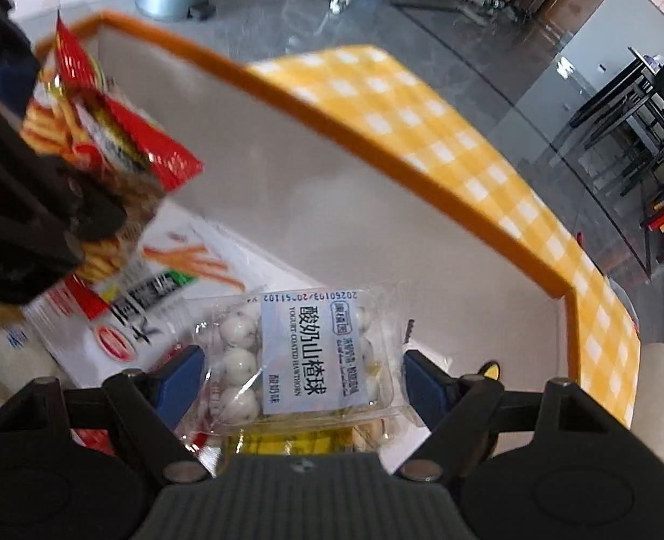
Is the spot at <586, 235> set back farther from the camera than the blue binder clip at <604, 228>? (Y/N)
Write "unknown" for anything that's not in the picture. unknown
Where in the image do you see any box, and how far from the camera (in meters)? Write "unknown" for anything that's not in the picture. <310, 175>, 0.187 m
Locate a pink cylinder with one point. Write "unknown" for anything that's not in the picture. unknown
